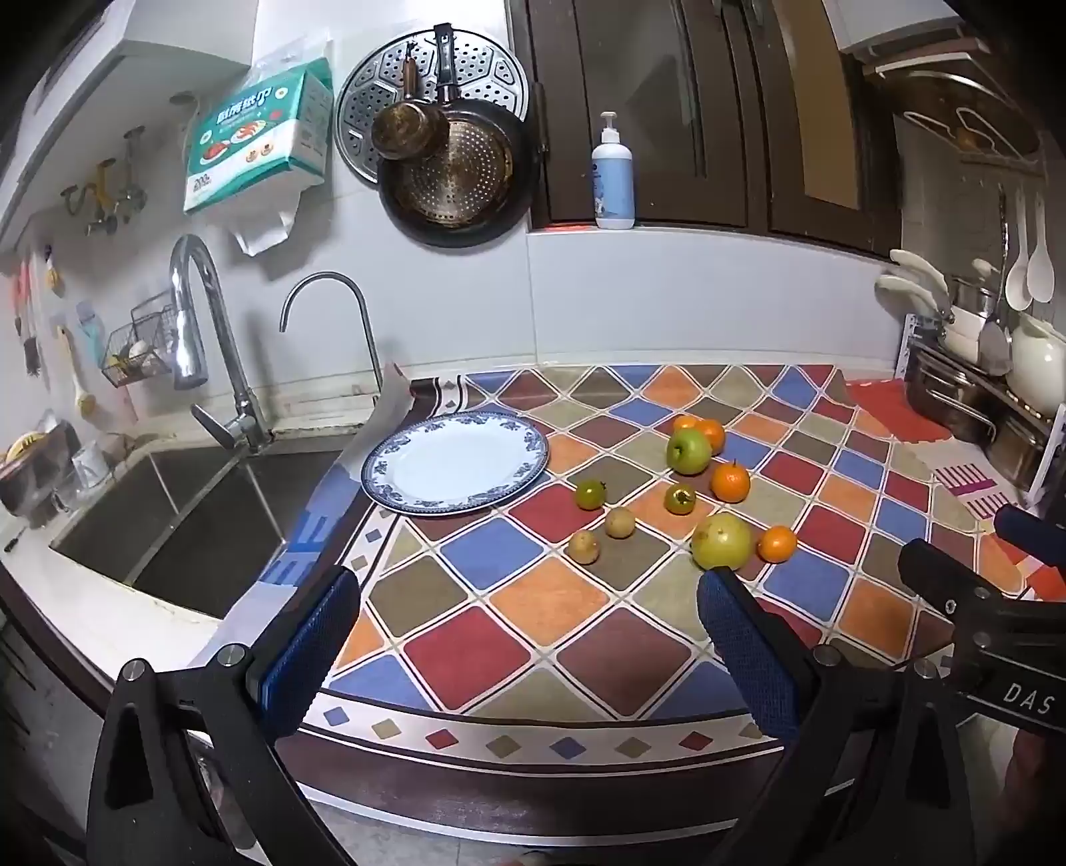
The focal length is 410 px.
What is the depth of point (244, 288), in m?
0.562
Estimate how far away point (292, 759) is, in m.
0.175
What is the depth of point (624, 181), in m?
0.479
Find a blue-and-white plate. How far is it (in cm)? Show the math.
Position in the image: (450, 464)
Edges: (362, 480), (548, 446)
Size in the image = sqrt((548 - 362)^2 + (480 - 446)^2) = 189 px
Physical size ≈ 21.7 cm
Distance from the camera = focal length * physical size / size in the image = 410 * 21.7 / 189 = 47.1 cm
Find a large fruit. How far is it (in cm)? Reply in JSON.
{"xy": [723, 536], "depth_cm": 28.0}
